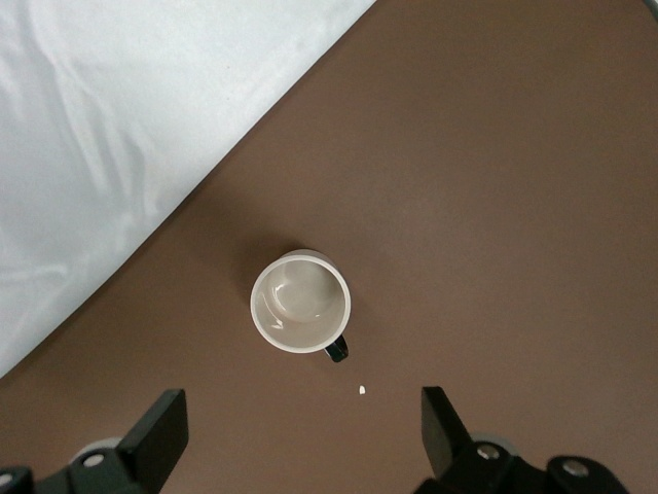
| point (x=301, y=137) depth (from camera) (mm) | 442 |
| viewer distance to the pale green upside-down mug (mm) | Not in frame. |
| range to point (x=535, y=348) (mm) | 475 |
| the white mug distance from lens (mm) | 462 |
